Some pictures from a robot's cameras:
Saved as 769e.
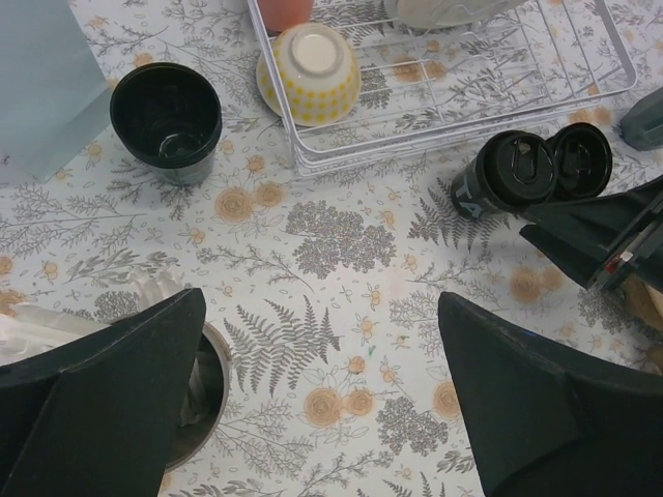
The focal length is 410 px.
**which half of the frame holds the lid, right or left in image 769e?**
right

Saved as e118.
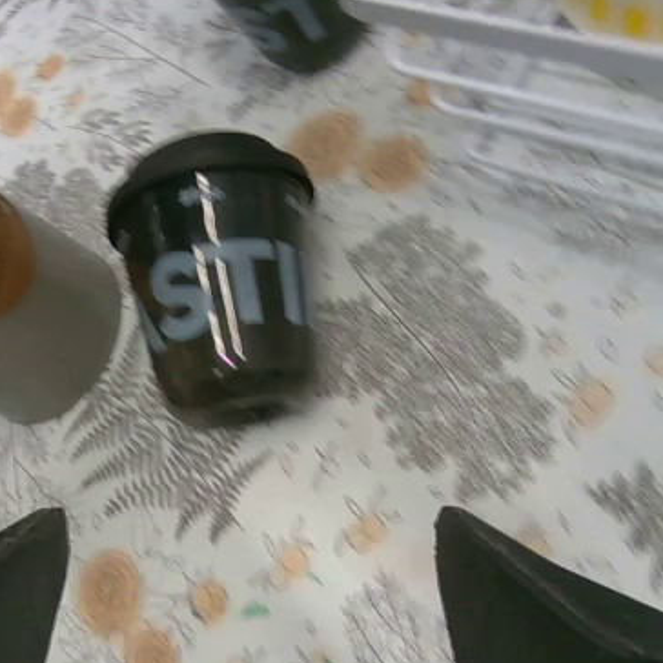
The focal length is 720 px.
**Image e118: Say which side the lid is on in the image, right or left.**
left

